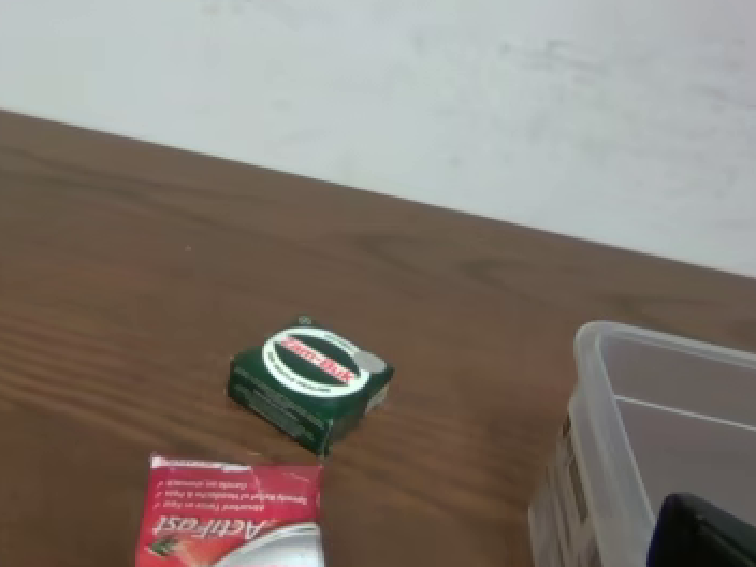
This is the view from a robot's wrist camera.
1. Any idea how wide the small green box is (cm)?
6.2cm
